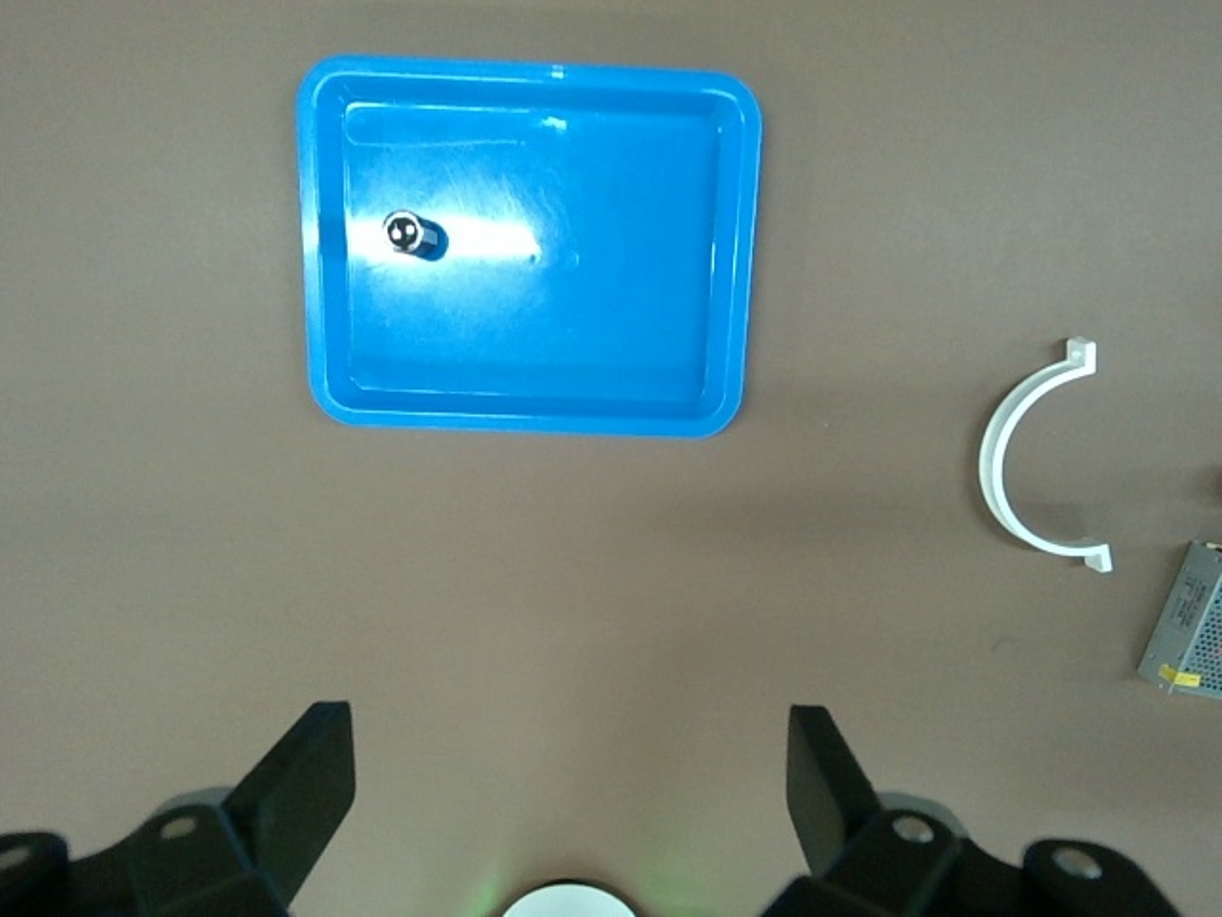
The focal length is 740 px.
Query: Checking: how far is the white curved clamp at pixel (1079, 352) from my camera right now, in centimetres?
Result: ~58.0 cm
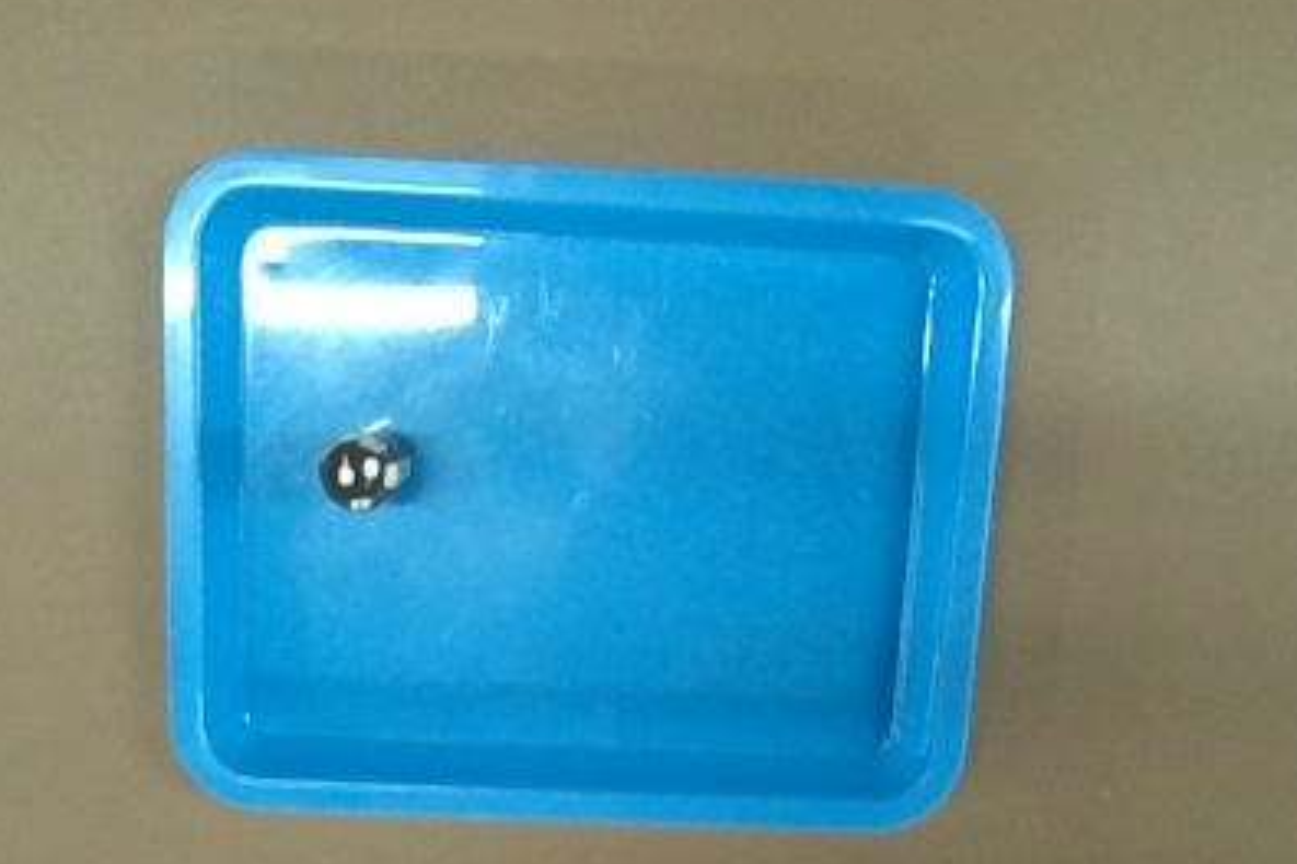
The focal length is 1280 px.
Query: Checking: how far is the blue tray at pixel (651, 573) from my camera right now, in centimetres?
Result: ~54.8 cm
